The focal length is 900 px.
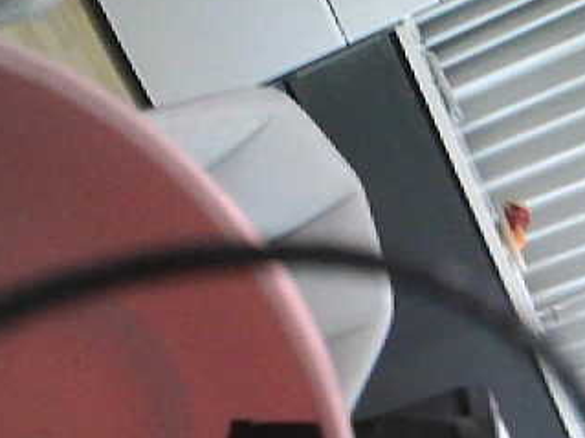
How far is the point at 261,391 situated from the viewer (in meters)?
0.14

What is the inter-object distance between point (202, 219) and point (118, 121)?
17mm

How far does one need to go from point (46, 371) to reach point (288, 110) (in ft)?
2.99

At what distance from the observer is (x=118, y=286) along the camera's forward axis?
12.8cm

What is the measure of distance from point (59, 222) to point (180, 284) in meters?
0.02

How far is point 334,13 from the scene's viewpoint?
302.6 centimetres

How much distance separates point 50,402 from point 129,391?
0.02 metres

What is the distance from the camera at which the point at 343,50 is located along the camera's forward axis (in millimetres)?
3168

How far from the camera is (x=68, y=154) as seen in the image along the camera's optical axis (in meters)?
0.13

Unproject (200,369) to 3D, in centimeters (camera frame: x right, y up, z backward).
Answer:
(-1.6, -2.6, -15.7)

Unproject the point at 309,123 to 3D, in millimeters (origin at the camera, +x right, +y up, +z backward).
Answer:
(20, 115, -1088)

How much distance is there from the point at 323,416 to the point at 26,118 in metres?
0.06

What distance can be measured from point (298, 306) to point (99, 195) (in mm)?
43

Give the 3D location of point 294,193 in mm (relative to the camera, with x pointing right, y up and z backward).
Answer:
(2, 31, -1097)

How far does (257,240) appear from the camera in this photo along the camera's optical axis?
0.12 metres

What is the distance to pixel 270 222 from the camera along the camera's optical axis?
1.10 m

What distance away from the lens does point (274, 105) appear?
105.5 cm

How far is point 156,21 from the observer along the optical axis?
313.5 cm

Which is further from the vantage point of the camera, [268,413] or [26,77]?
[268,413]
